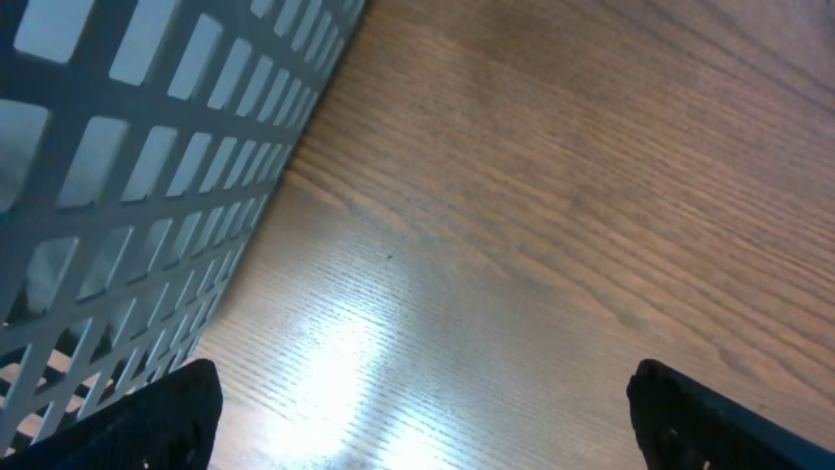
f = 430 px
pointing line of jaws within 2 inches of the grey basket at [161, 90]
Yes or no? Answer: no
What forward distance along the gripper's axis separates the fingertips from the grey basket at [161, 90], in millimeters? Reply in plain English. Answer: Measured along the approach axis, the fingertips are short of the grey basket at [161, 90] by 58 millimeters.
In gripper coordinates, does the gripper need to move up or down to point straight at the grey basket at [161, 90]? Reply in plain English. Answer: For pointing at the grey basket at [161, 90], the required vertical shift in the gripper frame is up.
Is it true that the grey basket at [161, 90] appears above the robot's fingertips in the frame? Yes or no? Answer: Yes.
